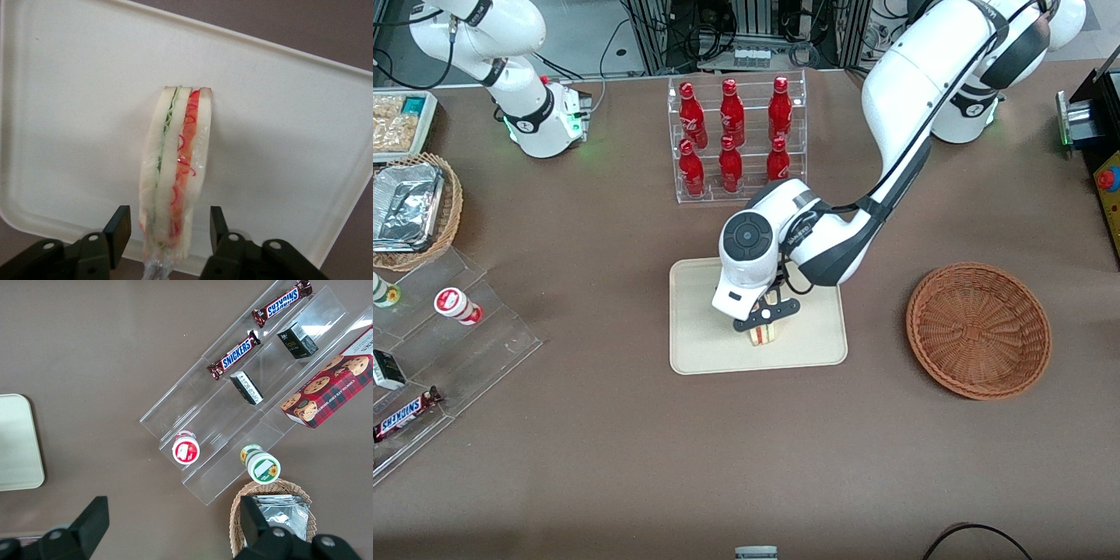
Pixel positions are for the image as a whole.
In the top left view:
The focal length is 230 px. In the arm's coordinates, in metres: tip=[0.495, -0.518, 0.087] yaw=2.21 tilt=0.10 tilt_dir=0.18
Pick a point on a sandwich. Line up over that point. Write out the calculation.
Sandwich: at (175, 164)
Where the gripper would land: (171, 215)
Error right in the image ≈ 0.004 m
Error up in the image ≈ 0.038 m
Image right, in the arm's axes = (cos(yaw), sin(yaw)) = (cos(2.21), sin(2.21)) = (-0.597, 0.803)
Image up, in the arm's axes = (-sin(yaw), cos(yaw)) = (-0.803, -0.597)
Move = error right × image right + error up × image up = 0.004 × (-0.597, 0.803) + 0.038 × (-0.803, -0.597) = (-0.033, -0.019) m
New position = tip + move = (0.495, -0.518) + (-0.033, -0.019) = (0.462, -0.537) m
Length of the move = √((-0.033)² + (-0.019)²) = 0.038 m
Lined up before the move (within 0.02 m)? 0.038 ≥ 0.02, so no
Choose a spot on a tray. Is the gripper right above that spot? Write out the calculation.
Tray: at (76, 116)
Where the gripper would land: (171, 215)
Error right in the image ≈ -0.105 m
Error up in the image ≈ 0.061 m
Image right, in the arm's axes = (cos(yaw), sin(yaw)) = (cos(2.21), sin(2.21)) = (-0.597, 0.803)
Image up, in the arm's axes = (-sin(yaw), cos(yaw)) = (-0.803, -0.597)
Move = error right × image right + error up × image up = -0.105 × (-0.597, 0.803) + 0.061 × (-0.803, -0.597) = (0.014, -0.121) m
New position = tip + move = (0.495, -0.518) + (0.014, -0.121) = (0.509, -0.639) m
Length of the move = √(0.014² + (-0.121)²) = 0.122 m
Lined up (within 0.02 m)? 0.122 ≥ 0.02, so no
